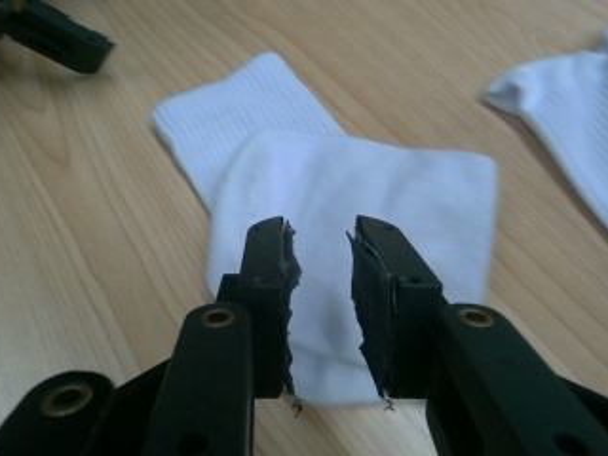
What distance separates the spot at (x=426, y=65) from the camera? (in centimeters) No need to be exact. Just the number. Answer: 21
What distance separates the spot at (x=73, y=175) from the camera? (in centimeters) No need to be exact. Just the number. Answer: 18
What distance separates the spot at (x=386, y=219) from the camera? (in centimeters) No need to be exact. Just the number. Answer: 17
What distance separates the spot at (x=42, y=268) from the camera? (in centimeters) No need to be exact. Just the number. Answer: 16
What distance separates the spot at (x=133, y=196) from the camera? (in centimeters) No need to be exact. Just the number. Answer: 18
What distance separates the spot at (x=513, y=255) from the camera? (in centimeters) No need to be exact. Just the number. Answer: 16
